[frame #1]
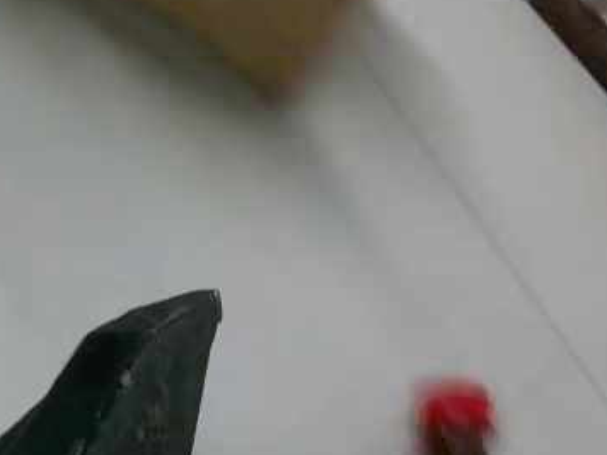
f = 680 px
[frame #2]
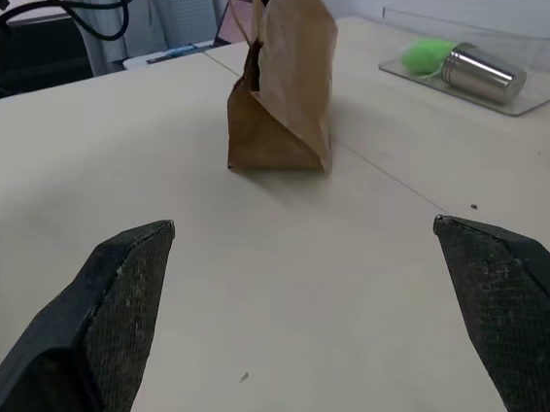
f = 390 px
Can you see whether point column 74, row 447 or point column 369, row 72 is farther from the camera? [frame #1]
Between point column 74, row 447 and point column 369, row 72, the greater distance from the camera belongs to point column 369, row 72.
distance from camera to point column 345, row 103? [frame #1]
The camera sees point column 345, row 103 at a depth of 32.8cm.
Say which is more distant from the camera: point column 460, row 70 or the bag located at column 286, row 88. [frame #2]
Between point column 460, row 70 and the bag located at column 286, row 88, the more distant from the lens is point column 460, row 70.
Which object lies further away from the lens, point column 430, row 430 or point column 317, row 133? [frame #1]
In terms of distance to the camera, between point column 430, row 430 and point column 317, row 133 the larger belongs to point column 317, row 133.
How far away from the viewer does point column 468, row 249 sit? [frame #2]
Looking through the camera, point column 468, row 249 is about 8.8cm away.
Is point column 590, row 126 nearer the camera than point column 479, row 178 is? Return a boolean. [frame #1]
False
